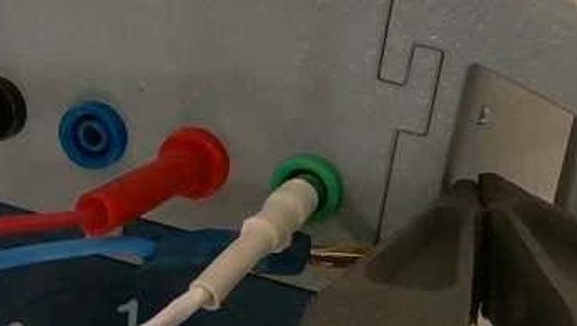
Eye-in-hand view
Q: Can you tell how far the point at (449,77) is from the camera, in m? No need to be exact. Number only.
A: 0.12
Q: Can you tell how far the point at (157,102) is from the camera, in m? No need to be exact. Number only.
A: 0.15
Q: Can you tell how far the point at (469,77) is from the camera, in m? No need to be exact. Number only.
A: 0.12
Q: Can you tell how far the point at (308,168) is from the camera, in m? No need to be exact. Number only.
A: 0.14
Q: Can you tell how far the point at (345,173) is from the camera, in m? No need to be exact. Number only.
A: 0.14
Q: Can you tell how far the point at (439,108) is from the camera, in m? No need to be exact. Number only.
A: 0.13
